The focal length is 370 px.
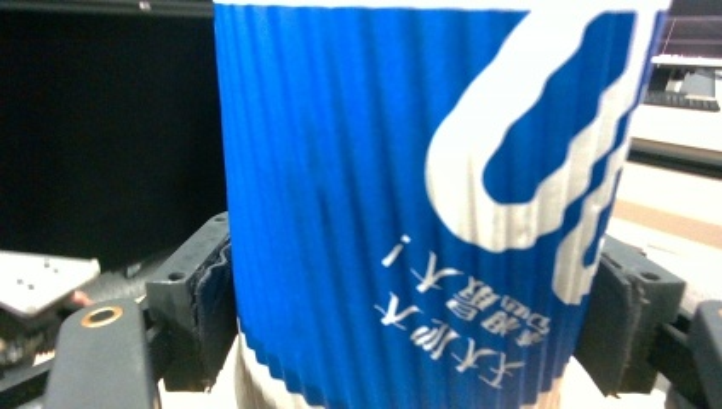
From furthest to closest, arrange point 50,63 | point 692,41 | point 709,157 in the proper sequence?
1. point 692,41
2. point 50,63
3. point 709,157

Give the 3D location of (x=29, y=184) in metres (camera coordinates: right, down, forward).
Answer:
(-0.923, -0.054, 1.026)

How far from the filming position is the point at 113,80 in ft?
3.525

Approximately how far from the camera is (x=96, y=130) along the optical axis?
1094mm

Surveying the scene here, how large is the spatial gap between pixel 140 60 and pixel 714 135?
166.3 cm

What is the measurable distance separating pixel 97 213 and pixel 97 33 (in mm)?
547

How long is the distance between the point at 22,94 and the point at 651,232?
1917 mm

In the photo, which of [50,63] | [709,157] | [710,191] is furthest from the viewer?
[710,191]

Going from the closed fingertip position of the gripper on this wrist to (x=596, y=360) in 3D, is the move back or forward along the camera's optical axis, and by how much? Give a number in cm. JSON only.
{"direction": "back", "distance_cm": 3.8}

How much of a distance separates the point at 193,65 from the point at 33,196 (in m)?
0.604

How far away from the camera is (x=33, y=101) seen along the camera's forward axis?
96.5 cm

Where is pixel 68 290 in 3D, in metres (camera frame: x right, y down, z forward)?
(-0.203, 0.060, 0.256)

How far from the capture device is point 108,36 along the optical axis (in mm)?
1023

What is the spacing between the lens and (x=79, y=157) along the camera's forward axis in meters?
1.090

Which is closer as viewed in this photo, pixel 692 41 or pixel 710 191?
pixel 710 191

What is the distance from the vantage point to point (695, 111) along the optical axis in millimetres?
1225

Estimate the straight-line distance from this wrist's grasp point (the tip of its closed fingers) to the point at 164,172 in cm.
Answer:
137.0

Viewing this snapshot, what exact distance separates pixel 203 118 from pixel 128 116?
0.238m

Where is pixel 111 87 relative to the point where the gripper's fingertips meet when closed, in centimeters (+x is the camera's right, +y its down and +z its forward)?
(-73.9, -34.8, 96.6)

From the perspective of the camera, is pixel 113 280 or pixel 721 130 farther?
pixel 113 280

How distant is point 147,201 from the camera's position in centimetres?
128.4

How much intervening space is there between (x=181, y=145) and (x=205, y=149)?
87mm

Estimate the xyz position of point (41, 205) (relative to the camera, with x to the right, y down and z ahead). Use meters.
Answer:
(-0.927, 0.004, 1.068)

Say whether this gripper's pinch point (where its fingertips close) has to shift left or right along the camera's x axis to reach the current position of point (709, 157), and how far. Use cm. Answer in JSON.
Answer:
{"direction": "right", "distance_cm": 82.3}

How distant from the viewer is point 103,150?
1.127 m

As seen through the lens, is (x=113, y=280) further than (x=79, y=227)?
Yes

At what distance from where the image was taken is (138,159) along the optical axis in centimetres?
121.4
